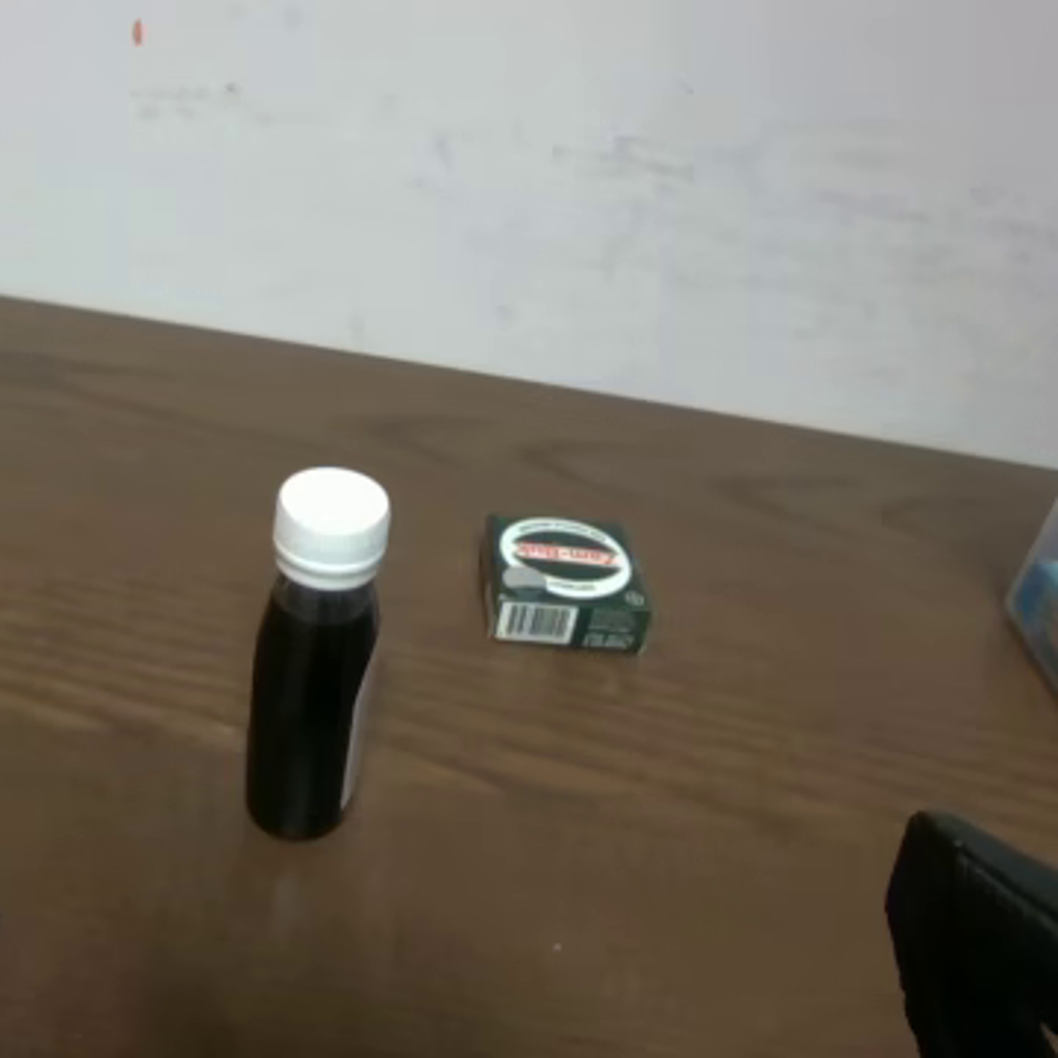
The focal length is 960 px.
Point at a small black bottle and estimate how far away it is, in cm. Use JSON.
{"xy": [315, 645], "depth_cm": 25.8}
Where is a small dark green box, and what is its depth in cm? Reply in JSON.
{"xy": [565, 589], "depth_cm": 38.1}
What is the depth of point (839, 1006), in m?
0.273
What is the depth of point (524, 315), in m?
0.589
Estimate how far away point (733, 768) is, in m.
0.348
